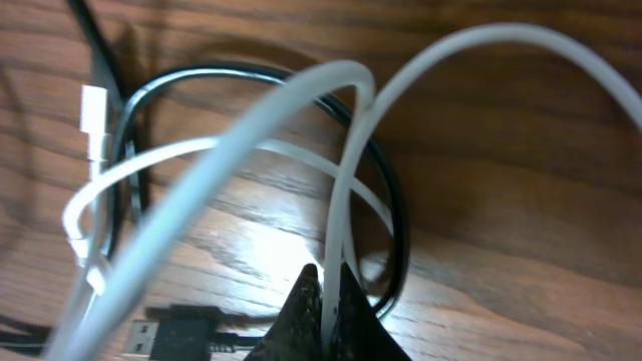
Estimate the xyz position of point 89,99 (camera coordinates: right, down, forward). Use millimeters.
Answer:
(-74, -26, 105)

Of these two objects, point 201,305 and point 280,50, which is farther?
point 201,305

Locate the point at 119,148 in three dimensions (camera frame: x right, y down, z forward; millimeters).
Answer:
(-64, -10, 104)

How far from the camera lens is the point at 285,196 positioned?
0.338ft

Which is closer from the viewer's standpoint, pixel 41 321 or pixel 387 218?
pixel 387 218

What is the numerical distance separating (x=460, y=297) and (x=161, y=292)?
0.351 feet

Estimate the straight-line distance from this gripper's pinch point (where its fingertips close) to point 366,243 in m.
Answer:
0.022

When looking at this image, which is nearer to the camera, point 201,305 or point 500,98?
point 500,98

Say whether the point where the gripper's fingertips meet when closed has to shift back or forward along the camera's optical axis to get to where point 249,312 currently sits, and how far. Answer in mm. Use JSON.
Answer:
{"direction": "forward", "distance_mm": 22}

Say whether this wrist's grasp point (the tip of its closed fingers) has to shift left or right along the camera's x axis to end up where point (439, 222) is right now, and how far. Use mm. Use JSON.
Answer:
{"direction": "right", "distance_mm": 36}

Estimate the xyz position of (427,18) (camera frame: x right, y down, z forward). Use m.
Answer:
(0.028, -0.041, 0.083)

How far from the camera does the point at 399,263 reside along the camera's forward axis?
0.097m

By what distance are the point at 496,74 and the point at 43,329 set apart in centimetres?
20.1

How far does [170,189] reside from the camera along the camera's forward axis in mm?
110

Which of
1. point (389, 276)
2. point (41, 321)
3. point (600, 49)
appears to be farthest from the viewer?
point (41, 321)

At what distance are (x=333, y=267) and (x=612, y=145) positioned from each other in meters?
0.078

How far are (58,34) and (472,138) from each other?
134 millimetres

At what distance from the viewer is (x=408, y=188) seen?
0.310 feet

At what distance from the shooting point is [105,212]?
0.115 meters

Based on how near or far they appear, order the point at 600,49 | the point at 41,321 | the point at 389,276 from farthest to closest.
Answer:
the point at 41,321
the point at 389,276
the point at 600,49

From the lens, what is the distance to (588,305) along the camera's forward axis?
9.2 centimetres

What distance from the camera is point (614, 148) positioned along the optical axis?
8.1cm

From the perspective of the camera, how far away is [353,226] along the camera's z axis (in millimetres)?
100

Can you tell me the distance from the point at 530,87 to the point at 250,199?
3.34 inches

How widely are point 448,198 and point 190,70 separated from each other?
0.084 meters

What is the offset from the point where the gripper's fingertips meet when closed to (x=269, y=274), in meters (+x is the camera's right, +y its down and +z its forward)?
(-0.016, -0.002, 0.017)

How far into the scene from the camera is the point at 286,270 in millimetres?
110
